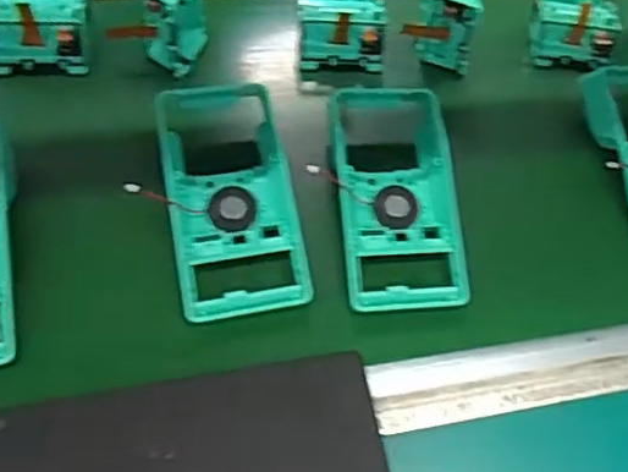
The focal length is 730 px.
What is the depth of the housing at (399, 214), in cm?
53.5
